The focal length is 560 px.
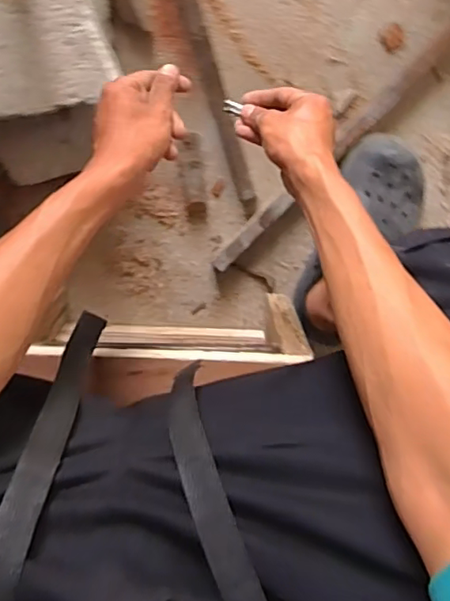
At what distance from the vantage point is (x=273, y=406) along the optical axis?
0.447m

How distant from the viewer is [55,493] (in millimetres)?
398

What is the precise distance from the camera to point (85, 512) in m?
0.395

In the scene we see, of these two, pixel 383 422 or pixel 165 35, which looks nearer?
pixel 383 422

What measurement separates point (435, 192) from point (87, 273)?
1.579 ft

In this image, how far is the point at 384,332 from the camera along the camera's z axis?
0.369 meters

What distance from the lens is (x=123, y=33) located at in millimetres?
654

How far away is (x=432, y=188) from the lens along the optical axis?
2.392 ft

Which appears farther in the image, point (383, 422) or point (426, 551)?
point (383, 422)

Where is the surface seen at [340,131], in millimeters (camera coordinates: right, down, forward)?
(150, -221, 690)

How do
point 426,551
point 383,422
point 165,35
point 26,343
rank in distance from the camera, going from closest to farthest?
point 426,551, point 383,422, point 26,343, point 165,35

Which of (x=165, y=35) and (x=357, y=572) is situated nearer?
(x=357, y=572)

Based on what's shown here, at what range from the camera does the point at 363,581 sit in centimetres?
38.2

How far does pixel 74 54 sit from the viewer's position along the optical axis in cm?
54.6

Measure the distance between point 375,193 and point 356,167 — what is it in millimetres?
40

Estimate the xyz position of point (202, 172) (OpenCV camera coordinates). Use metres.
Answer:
(-0.028, -0.173, 0.720)

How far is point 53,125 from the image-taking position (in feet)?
2.049

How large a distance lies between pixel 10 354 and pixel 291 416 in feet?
0.661

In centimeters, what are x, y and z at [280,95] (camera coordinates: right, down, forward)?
(5.4, -20.1, 51.4)

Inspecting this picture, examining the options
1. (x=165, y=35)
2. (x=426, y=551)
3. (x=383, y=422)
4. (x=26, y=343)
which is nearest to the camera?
(x=426, y=551)

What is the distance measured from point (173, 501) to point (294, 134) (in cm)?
29.1

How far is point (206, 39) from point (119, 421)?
453 mm
